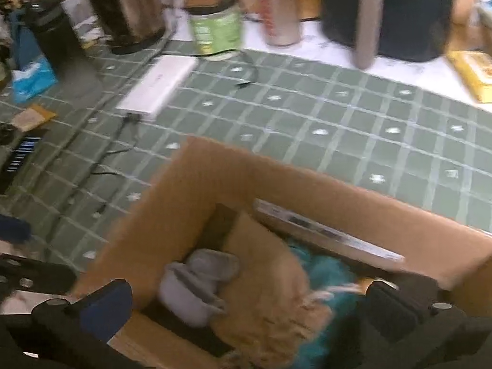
Query: From the camera's view, to reach the open cardboard box at (160, 210), which way must the tan drawstring pouch at (279, 296) travel horizontally?
Result: left
Query: What is the camera-frame offset (left/right, up/down, forward/back) of the grey soft case at (198, 286) relative to the open cardboard box at (160, 210)? (in m) A rough figure will do.
Result: 0.03 m to the right, then 0.06 m down, then 0.01 m forward
Query: Up or down in the image: which way must the open cardboard box at (160, 210) move to reach the tan drawstring pouch at (279, 296)?
Result: down
Query: Does the grey soft case at (198, 286) measure more than 0.1 m in width?
Result: no
